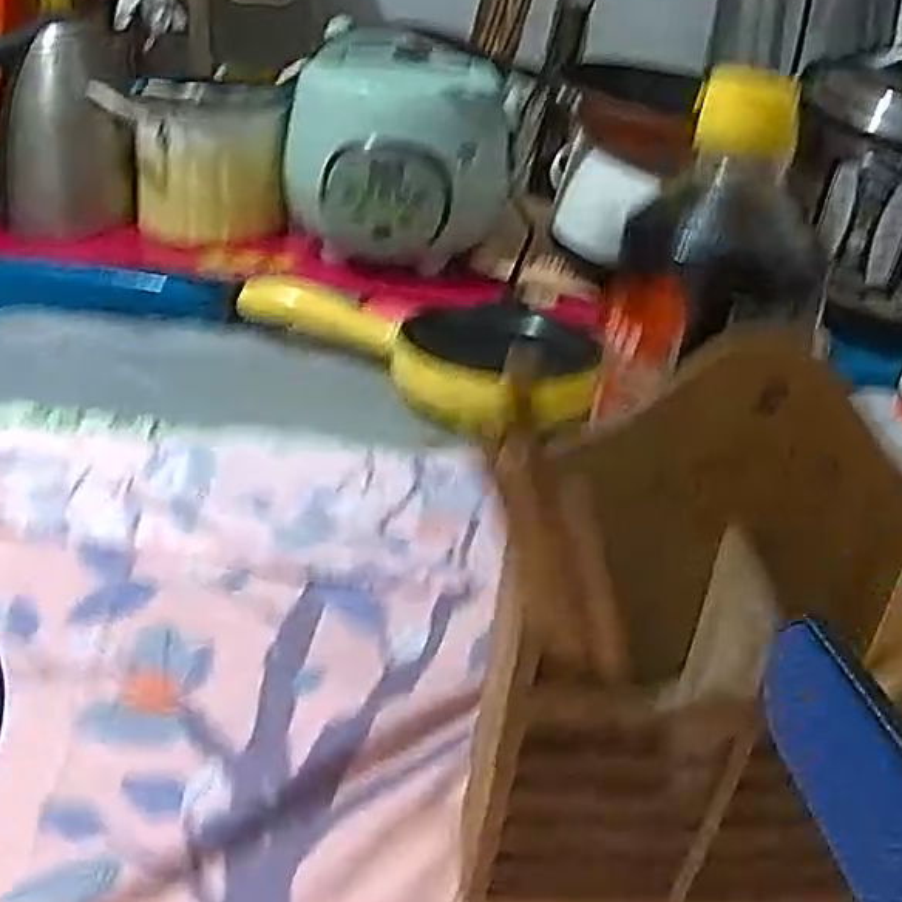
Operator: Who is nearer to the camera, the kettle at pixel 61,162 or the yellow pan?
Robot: The yellow pan
